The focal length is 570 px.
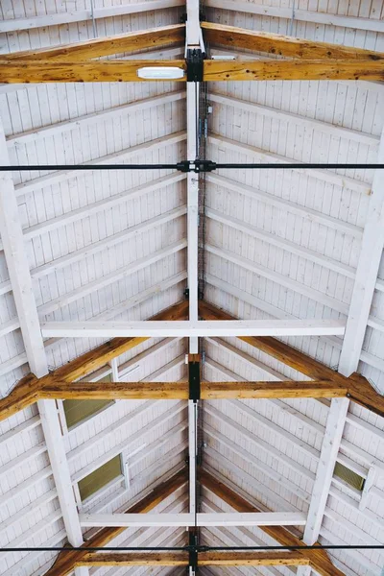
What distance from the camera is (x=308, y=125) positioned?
23.7ft

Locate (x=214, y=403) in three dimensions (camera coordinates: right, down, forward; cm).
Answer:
(42, 218, 1070)

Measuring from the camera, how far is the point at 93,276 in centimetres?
834

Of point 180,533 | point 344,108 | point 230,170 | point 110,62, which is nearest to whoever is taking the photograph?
point 110,62

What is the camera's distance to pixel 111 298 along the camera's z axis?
28.7 ft

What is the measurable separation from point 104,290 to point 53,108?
110 inches

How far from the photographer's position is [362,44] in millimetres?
6395

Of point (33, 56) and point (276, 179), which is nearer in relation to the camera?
point (33, 56)

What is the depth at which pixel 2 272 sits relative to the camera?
7.21 metres

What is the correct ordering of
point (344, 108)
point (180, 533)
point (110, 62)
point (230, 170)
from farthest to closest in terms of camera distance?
1. point (180, 533)
2. point (230, 170)
3. point (344, 108)
4. point (110, 62)

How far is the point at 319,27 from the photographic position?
22.0 ft

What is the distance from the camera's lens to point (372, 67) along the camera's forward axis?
572 centimetres

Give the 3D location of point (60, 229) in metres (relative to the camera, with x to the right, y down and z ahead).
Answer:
(-1.76, -0.78, 7.62)

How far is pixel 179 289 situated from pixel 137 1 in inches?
178

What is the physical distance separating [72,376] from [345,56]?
217 inches

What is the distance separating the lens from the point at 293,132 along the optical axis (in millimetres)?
7520

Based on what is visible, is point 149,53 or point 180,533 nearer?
point 149,53

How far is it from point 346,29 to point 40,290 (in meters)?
5.02

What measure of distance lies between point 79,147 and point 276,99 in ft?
8.76

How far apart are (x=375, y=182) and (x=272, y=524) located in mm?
6052

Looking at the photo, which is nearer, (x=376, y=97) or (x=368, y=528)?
(x=376, y=97)

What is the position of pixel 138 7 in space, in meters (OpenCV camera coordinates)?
(-0.65, -3.45, 6.98)

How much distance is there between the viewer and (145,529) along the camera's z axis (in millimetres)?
11273
